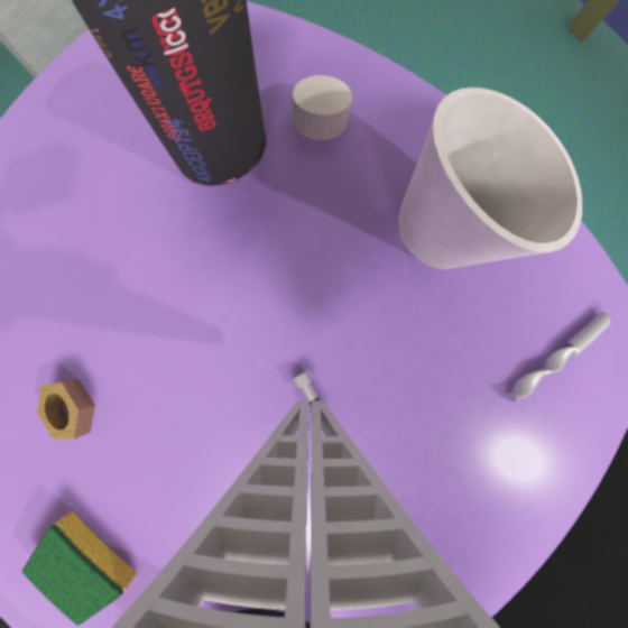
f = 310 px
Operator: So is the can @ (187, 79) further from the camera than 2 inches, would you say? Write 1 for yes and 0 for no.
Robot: 1
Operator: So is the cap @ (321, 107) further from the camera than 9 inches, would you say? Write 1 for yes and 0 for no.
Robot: 0
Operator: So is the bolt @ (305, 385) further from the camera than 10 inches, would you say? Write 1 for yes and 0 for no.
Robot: 0
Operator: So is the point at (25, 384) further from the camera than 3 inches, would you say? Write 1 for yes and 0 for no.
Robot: 1
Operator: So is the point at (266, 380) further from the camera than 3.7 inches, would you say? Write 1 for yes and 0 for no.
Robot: 1
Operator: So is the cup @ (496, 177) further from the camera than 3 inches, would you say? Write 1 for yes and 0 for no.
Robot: 1
